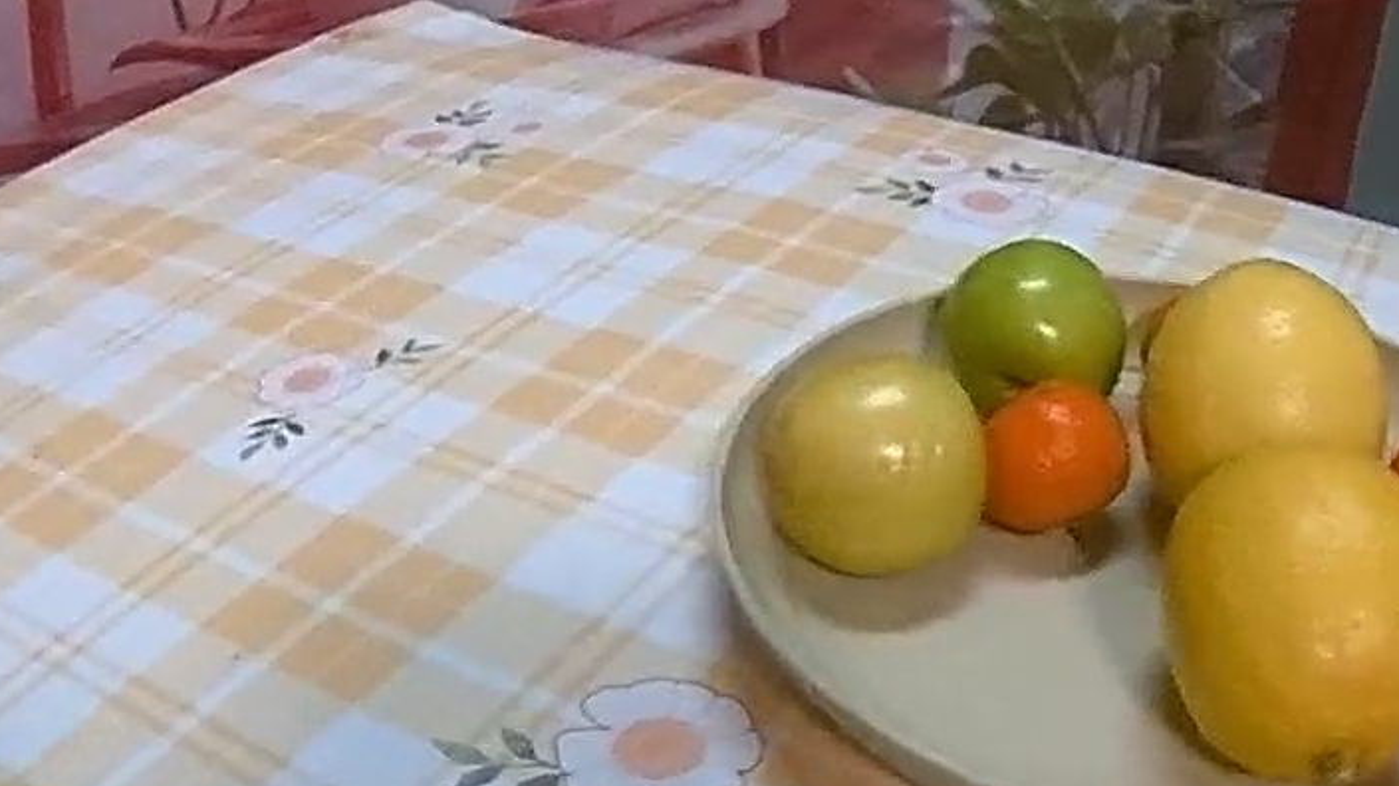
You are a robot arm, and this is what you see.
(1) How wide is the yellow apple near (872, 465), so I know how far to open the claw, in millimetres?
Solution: Around 47 millimetres, I'd say.
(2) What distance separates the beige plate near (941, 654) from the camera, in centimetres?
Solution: Close to 29.4 centimetres.
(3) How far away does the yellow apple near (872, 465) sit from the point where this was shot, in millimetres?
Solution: Close to 292 millimetres.
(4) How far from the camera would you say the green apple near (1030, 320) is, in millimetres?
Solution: 329 millimetres.
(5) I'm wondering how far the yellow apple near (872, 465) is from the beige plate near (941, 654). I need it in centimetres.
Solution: Close to 4.0 centimetres.
